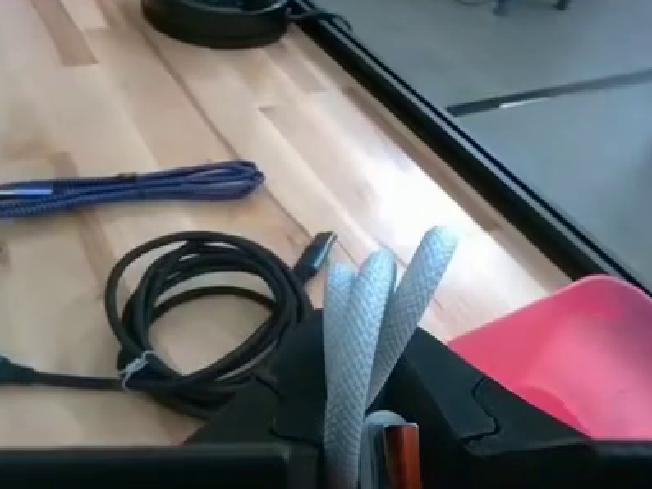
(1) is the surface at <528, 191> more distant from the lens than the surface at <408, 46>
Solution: No.
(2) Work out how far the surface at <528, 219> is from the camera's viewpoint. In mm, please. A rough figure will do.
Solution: 332 millimetres.
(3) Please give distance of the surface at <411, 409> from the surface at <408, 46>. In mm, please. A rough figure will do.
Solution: 2589 millimetres.
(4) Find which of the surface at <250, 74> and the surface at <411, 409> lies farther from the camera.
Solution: The surface at <250, 74>.
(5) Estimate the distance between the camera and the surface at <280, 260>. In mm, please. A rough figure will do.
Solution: 256 millimetres.
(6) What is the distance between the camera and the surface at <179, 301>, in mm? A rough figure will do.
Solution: 248 millimetres.
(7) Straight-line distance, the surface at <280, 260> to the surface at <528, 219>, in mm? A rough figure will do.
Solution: 167 millimetres.
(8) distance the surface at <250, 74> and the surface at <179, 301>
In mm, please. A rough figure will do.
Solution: 226 millimetres.
